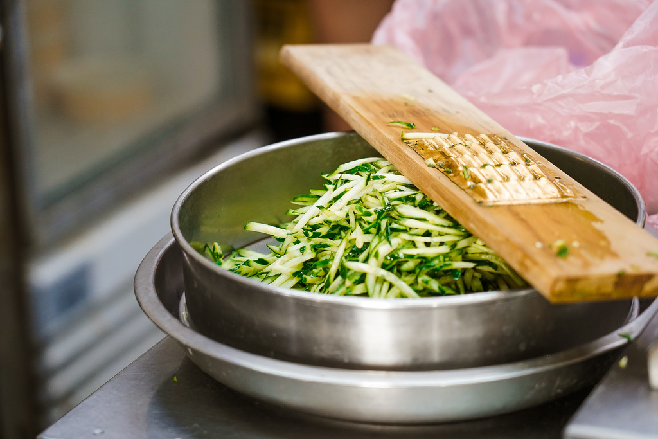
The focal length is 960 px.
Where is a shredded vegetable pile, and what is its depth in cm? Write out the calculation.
Position in the image: (372, 242)
Endpoints: (206, 245), (524, 281)
Apparent span = sqrt((524 - 206)^2 + (281 - 245)^2) = 320 px
Actual span: about 21.8 cm
Distance = focal length * actual span / apparent span = 960 * 21.8 / 320 = 65.4 cm
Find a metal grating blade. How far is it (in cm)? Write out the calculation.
Position in the image: (493, 170)
Endpoints: (405, 139), (583, 197)
Apparent span = sqrt((583 - 405)^2 + (197 - 139)^2) = 187 px
Actual span: about 12.3 cm
Distance = focal length * actual span / apparent span = 960 * 12.3 / 187 = 63.1 cm
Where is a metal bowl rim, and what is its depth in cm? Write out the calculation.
Position in the image: (361, 299)
Endpoints: (173, 237), (640, 223)
Apparent span = sqrt((640 - 173)^2 + (237 - 223)^2) = 467 px
Actual span: about 26.4 cm
Distance = focal length * actual span / apparent span = 960 * 26.4 / 467 = 54.3 cm
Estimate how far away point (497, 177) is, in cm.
61.3
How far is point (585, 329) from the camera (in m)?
0.583
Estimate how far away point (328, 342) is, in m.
0.560
